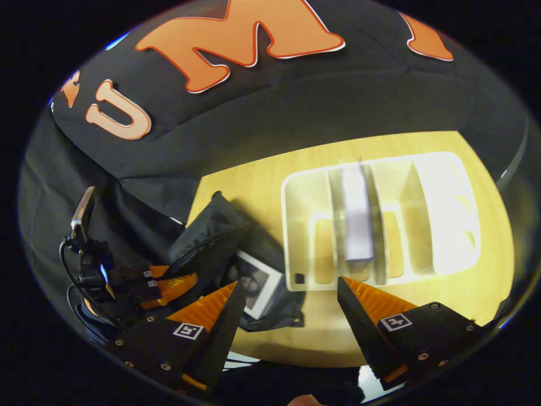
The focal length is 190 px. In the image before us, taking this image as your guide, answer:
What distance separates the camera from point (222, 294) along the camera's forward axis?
0.115m

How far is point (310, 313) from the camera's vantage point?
1.113ft

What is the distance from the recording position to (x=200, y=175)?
0.784 m

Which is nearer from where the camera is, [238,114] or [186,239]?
[238,114]

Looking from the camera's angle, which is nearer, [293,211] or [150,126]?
[293,211]

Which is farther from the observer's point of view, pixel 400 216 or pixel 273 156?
pixel 273 156

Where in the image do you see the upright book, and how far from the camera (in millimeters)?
(359, 223), 195 millimeters

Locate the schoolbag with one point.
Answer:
(219, 237)

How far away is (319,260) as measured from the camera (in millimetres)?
391

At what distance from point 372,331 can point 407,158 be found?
30.8 cm

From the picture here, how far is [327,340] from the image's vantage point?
289 mm

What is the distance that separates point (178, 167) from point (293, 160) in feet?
1.590

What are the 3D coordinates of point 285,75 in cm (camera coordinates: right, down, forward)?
(2.7, -31.5, 29.8)

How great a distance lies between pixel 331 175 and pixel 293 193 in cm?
9.2

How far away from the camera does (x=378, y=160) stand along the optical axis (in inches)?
10.26

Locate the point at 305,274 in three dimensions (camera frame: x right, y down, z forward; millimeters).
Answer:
(77, 181, 369)

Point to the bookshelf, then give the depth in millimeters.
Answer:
(309, 225), 441 millimeters

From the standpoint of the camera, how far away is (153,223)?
2.990 ft

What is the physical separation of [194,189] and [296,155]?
0.565 meters

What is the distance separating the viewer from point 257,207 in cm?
57.0
